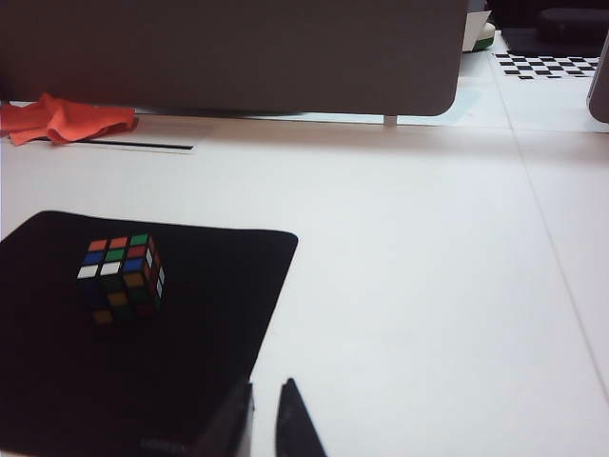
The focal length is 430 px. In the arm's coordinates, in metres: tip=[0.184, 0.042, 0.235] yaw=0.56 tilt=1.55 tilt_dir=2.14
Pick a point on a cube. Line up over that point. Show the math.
Cube: pixel (121, 273)
Where the gripper would land: below the image
Gap right in the image ≈ -0.168 m
Gap up in the image ≈ 0.234 m
Image right, in the arm's axes = (cos(yaw), sin(yaw)) = (cos(0.56), sin(0.56)) = (0.847, 0.531)
Image up, in the arm's axes = (-sin(yaw), cos(yaw)) = (-0.531, 0.847)
Move = gap right · image right + gap up · image up = -0.168 · (0.847, 0.531) + 0.234 · (-0.531, 0.847) = (-0.267, 0.109) m
Goal = tip + move = (0.184, 0.042) + (-0.267, 0.109) = (-0.083, 0.151) m
Length of the move = √((-0.267)² + 0.109²) = 0.288 m
Already lined up (within 0.02 m)? 0.288 ≥ 0.02, so no
